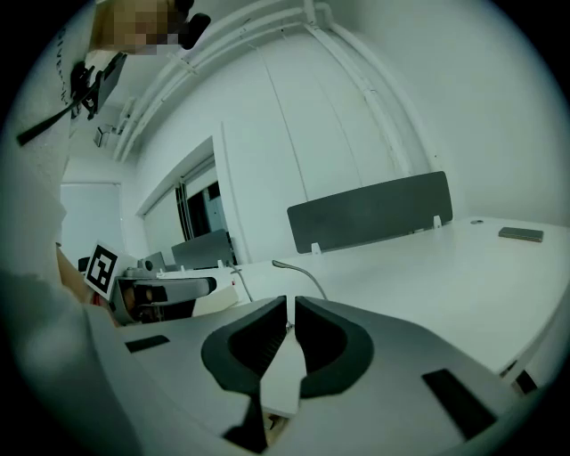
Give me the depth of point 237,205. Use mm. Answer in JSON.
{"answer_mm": 885}

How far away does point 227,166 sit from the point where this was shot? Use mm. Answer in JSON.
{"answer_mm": 870}

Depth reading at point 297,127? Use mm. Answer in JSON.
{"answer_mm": 707}

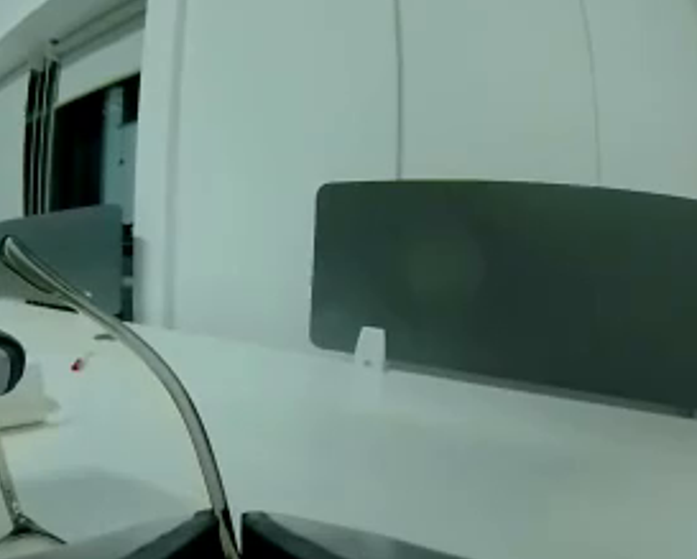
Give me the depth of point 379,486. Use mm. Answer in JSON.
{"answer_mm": 250}

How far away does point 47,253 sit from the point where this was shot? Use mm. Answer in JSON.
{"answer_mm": 792}

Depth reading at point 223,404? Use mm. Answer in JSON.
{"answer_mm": 358}

